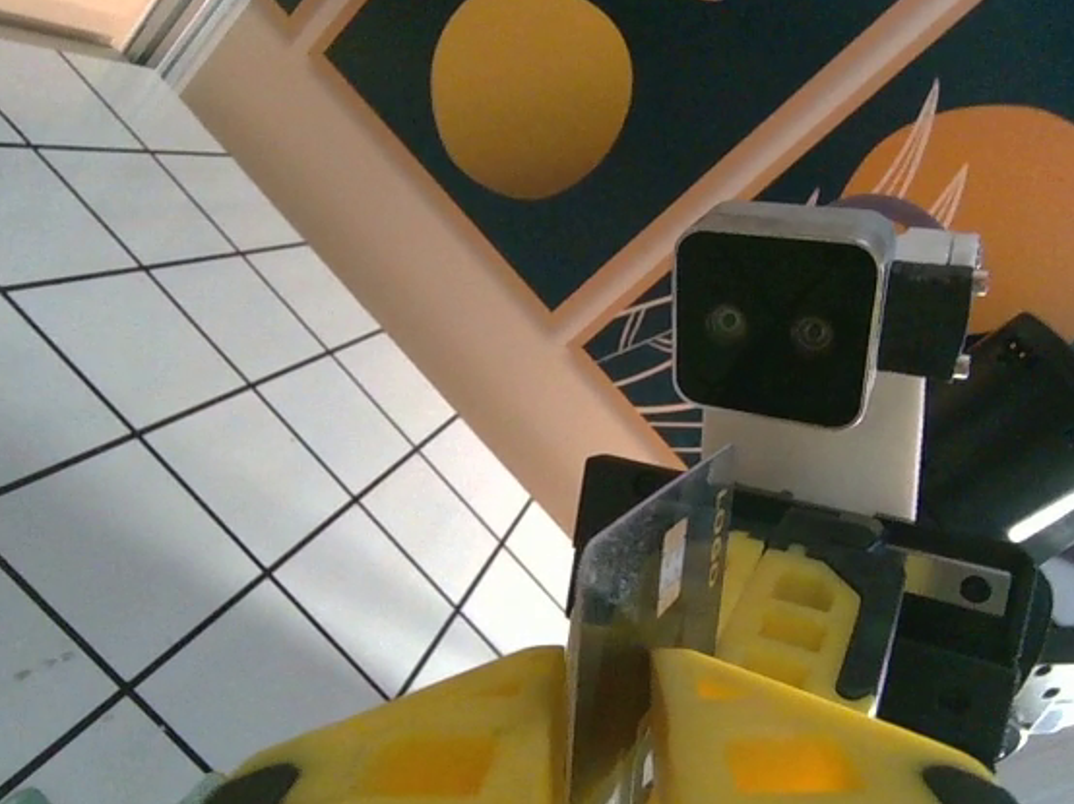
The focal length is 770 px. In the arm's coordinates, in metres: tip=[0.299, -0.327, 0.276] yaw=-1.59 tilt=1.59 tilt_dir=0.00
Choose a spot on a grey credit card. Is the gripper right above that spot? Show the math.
Grey credit card: pixel (650, 574)
Where the gripper would land: below the picture
Offset right in the picture: about -0.009 m
Offset up in the picture: about 0.000 m
Picture right, in the arm's axes = (cos(yaw), sin(yaw)) = (cos(-1.59), sin(-1.59)) = (-0.019, -1.000)
Picture up, in the arm's axes = (-sin(yaw), cos(yaw)) = (1.000, -0.019)
Move = offset right * picture right + offset up * picture up = -0.009 * (-0.019, -1.000) + 0.000 * (1.000, -0.019) = (0.000, 0.009) m
New position = tip + move = (0.299, -0.327) + (0.000, 0.009) = (0.299, -0.318) m
Distance to move = sqrt(0.000^2 + 0.009^2) = 0.009 m
Lined up (within 0.02 m)? 0.009 < 0.02, so yes
